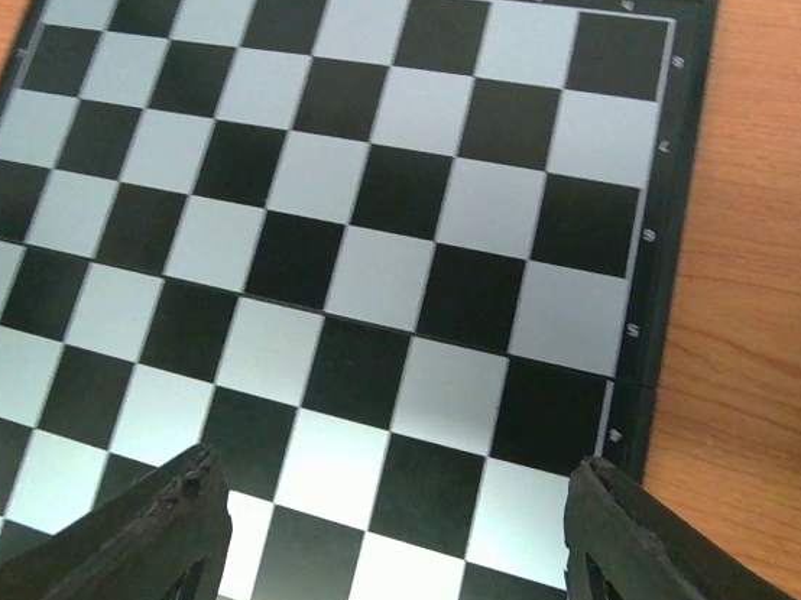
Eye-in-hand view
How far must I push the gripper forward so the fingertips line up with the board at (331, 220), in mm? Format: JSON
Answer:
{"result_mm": 119}
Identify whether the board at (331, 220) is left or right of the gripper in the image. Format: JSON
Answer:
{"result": "left"}
